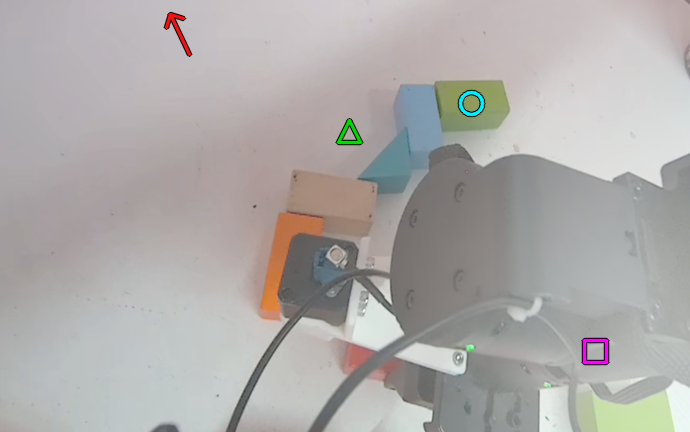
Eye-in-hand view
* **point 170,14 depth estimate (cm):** 44.5
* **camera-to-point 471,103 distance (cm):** 41.6
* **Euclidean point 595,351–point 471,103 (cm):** 29.8
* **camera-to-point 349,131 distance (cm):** 42.8
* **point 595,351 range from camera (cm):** 14.6
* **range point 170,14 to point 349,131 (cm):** 16.7
